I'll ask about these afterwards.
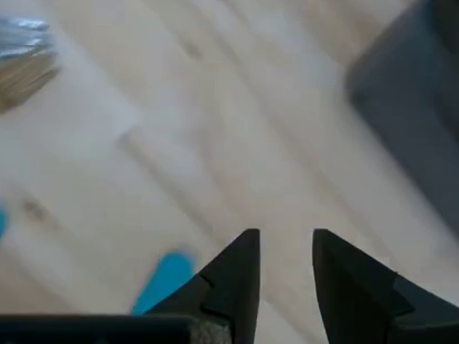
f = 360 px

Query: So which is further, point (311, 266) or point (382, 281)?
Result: point (311, 266)
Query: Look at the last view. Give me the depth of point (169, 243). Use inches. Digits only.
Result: 7.6
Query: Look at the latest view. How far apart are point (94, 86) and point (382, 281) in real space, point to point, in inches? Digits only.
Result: 6.8
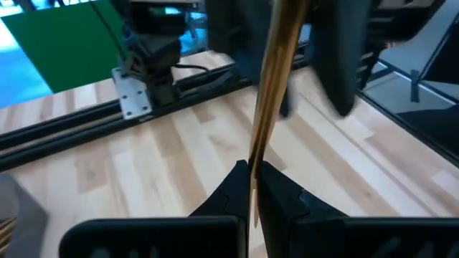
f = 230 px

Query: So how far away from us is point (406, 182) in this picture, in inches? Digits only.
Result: 13.5
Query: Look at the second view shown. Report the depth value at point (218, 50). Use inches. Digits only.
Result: 5.5
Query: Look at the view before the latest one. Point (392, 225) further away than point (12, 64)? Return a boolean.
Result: True
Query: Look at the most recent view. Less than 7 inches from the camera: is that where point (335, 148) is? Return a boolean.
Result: False
